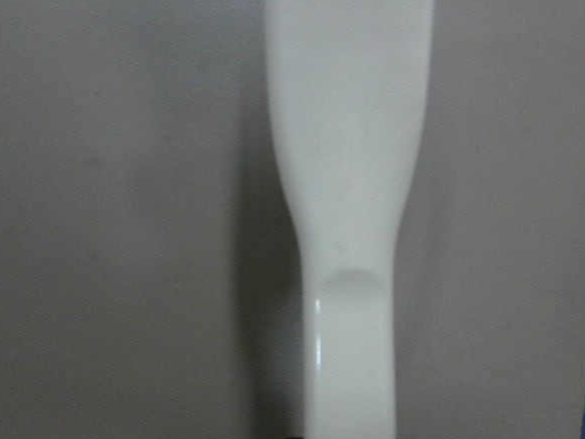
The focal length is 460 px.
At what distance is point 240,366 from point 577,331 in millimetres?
227

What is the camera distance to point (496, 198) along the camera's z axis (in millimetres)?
299

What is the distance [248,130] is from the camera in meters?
0.286

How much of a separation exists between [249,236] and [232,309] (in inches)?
1.90

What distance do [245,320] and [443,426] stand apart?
0.152m

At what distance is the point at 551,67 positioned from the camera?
11.54 inches

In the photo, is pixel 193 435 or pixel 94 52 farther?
pixel 193 435

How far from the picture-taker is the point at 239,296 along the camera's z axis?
11.64 inches

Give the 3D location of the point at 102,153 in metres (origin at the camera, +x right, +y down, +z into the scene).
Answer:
(-0.115, -0.040, 0.283)

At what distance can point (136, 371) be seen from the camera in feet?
0.971

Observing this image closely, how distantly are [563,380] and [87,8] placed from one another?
388 millimetres

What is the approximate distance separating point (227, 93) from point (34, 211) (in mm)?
138

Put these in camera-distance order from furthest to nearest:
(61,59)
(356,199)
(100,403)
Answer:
(100,403), (61,59), (356,199)

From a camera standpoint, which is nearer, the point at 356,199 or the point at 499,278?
the point at 356,199

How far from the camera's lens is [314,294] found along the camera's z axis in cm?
15.0

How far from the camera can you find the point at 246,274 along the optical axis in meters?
0.295

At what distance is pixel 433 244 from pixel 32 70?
0.268 meters

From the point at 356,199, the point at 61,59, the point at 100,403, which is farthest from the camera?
the point at 100,403

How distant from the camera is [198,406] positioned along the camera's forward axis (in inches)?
11.83

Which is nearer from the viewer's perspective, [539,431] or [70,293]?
[70,293]

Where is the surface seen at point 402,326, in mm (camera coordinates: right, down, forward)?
(72, 70, 304)

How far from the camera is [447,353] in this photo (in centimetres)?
30.7

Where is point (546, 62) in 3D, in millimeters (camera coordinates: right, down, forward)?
(163, -100, 293)
